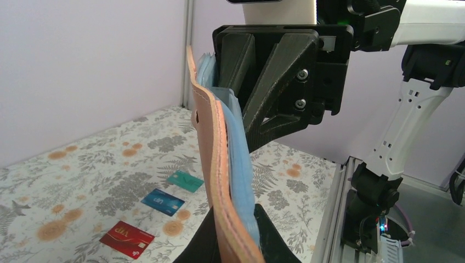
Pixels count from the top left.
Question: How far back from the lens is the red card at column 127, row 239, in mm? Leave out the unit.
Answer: 443

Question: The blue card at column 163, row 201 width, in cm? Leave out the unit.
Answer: 5

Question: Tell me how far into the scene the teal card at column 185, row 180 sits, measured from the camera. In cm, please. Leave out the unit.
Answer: 61

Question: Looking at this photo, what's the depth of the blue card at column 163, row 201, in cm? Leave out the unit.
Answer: 54

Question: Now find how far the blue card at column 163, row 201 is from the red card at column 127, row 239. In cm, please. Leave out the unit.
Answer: 11

